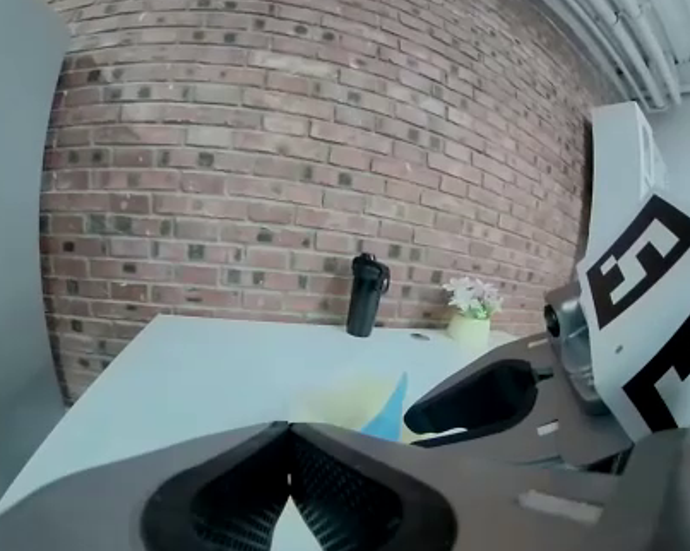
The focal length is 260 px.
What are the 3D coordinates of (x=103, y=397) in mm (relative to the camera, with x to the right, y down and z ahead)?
(-308, 159, 219)

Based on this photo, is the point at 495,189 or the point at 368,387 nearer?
the point at 368,387

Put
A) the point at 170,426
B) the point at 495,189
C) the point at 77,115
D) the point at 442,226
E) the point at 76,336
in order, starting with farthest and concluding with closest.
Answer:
1. the point at 495,189
2. the point at 442,226
3. the point at 76,336
4. the point at 77,115
5. the point at 170,426

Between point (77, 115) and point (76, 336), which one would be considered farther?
point (76, 336)

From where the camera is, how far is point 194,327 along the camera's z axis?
505 mm

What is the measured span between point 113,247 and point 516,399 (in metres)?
0.77

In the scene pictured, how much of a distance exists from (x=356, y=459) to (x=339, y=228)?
64.7 cm

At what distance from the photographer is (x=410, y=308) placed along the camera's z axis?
2.692ft

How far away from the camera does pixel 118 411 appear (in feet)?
0.69

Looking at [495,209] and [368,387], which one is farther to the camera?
[495,209]

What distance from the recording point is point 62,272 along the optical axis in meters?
0.42

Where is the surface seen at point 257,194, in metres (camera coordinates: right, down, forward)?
(-0.206, -0.204, 0.594)

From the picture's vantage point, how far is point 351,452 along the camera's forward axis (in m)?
0.07

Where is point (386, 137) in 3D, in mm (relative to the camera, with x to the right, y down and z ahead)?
(124, -380, 692)

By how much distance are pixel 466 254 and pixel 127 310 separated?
1.04 meters

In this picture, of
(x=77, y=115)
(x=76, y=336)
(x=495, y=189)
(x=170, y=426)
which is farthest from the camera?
(x=495, y=189)

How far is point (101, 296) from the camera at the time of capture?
47.7cm

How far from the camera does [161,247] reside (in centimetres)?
52.4

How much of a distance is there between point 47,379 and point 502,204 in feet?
4.94

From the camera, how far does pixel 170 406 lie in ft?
0.84

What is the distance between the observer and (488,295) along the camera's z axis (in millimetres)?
763

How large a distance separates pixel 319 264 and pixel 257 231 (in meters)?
0.18

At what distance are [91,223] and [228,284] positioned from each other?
0.40m
